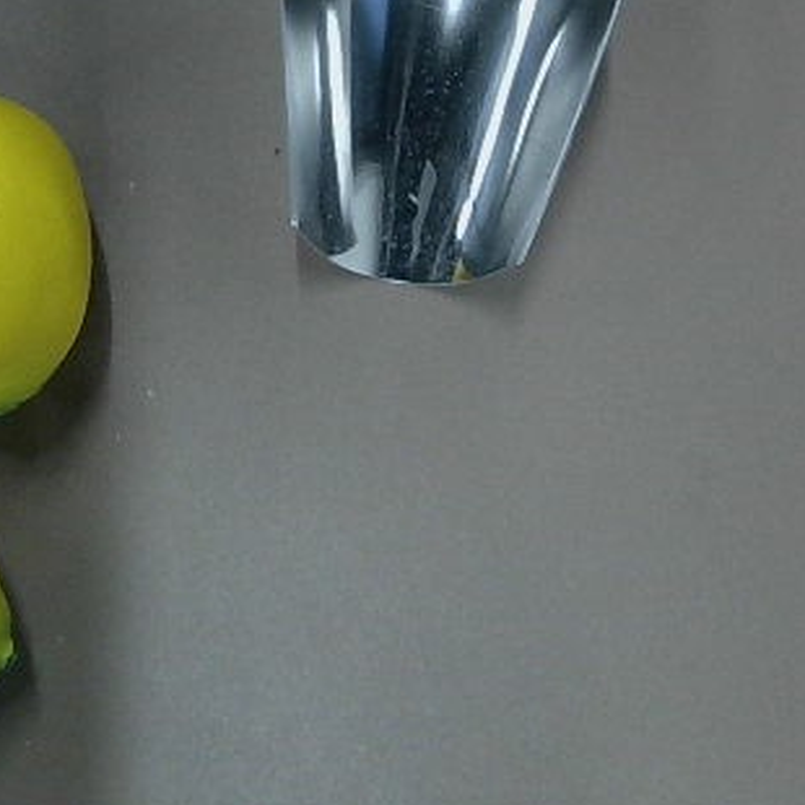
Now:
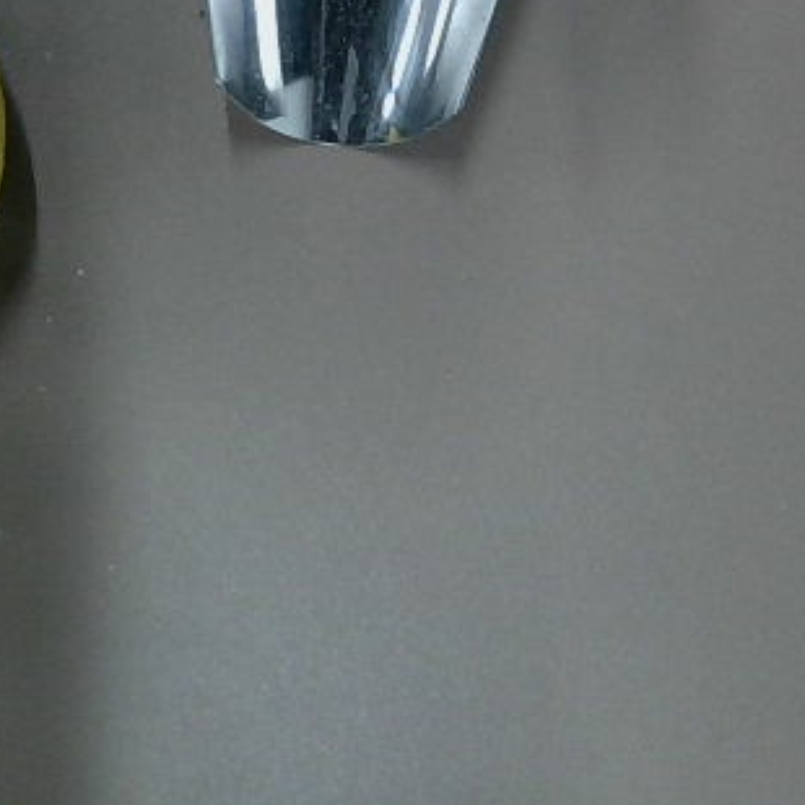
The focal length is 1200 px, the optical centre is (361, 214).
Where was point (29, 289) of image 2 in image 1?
[102, 408]
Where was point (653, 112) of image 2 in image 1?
[704, 260]
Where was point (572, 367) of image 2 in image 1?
[620, 503]
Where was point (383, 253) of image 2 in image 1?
[441, 385]
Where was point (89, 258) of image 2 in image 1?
[160, 380]
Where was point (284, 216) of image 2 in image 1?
[348, 347]
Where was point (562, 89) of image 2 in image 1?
[618, 235]
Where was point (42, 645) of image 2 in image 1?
[98, 755]
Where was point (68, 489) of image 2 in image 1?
[130, 603]
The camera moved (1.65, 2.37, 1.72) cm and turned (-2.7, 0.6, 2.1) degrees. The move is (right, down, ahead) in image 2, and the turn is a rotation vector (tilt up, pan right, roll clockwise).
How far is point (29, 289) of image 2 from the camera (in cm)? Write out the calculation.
Match in image 1: (102, 408)
Lens distortion: small
With the camera's turn undone = (102, 408) rotated by (2.7, -0.6, -2.1) degrees = (97, 360)
Shift in y = 360 - 289 = 71 px
Pixels from centre = 360 - 214 = 146 px
Depth = (focal length * move down - pixels from centre * move ahead) / shift = (1200 * 2.37 - 146 * 1.72) / 71 = (2844 - 251.12) / 71 = 2592.88 / 71 = 36.5 cm
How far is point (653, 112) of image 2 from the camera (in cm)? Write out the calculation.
Match in image 1: (704, 260)
Lens distortion: small
With the camera's turn undone = (704, 260) rotated by (2.7, -0.6, -2.1) degrees = (691, 191)
Shift in y = 191 - 112 = 79 px
Pixels from centre = 191 - 214 = -23 px
Depth = (focal length * move down - pixels from centre * move ahead) / shift = (1200 * 2.37 - (-23) * 1.72) / 79 = (2844 - (-39.56)) / 79 = 2883.56 / 79 = 36.5 cm
